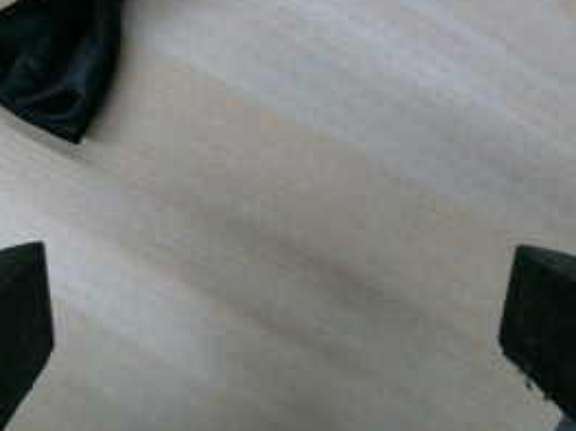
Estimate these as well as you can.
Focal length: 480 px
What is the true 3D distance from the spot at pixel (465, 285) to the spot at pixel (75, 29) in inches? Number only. 5.2
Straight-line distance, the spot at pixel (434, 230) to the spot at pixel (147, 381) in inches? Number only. 3.8
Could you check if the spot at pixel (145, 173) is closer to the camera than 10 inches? yes
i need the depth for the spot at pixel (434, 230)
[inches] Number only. 5.6
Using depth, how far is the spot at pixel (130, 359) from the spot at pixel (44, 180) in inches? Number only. 2.4
